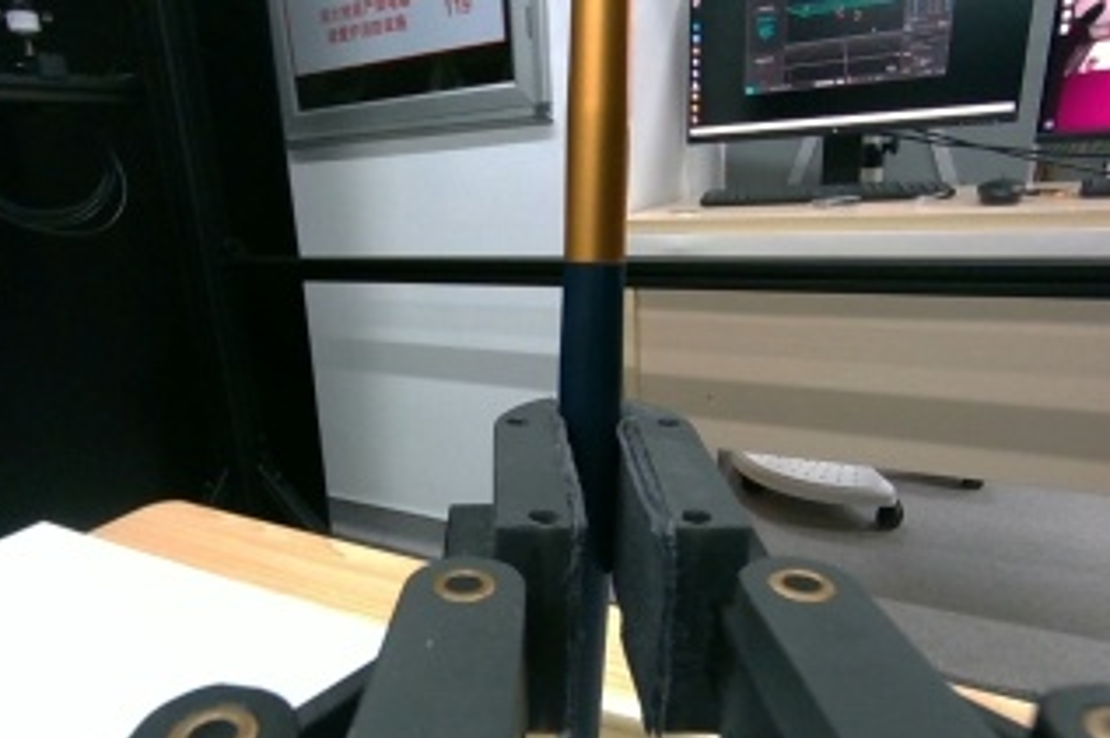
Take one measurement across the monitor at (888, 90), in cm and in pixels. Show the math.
True size ≈ 60.4 cm
Endpoints: (688, 90), (1020, 90)
Size in the image = 1020 − 688 = 332 px
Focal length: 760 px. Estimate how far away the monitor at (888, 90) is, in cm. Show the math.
Distance from the camera = focal length × true size / size in the image = 760 × 60.4 / 332 = 138.3 cm
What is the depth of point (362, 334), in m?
1.713
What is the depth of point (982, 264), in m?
0.838
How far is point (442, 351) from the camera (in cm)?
161.3
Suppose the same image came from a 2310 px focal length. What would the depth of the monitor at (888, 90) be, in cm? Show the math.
Distance from the camera = focal length × true size / size in the image = 2310 × 60.4 / 332 = 420.3 cm
